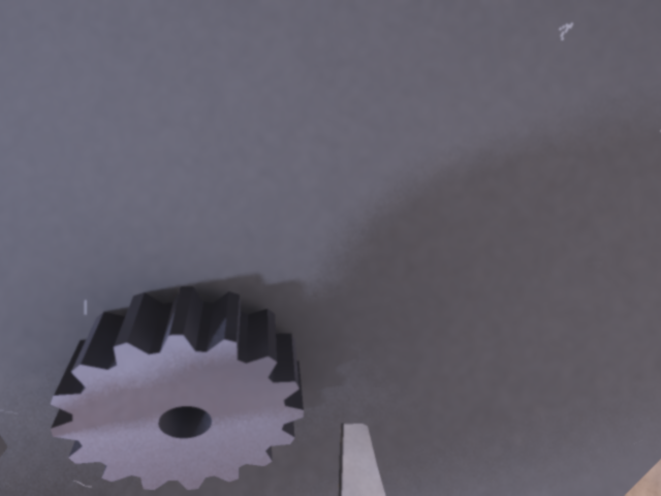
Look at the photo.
1. Which is farther out, pixel (10, 436) or pixel (396, 225)? Answer in a sentence.
It's pixel (10, 436).
2. Which is farther out, pixel (440, 338) or pixel (545, 35)? Answer in a sentence.
It's pixel (440, 338).
3. Which is farther out, pixel (2, 40) or the gear near (178, 376)? Answer in a sentence.
It's the gear near (178, 376).
4. Which is farther out, pixel (358, 95) or pixel (518, 235)? Answer in a sentence.
It's pixel (518, 235).
5. Estimate the true distance between the gear near (178, 376) and pixel (518, 235). Answer in a sentence.
I get 3.8in.
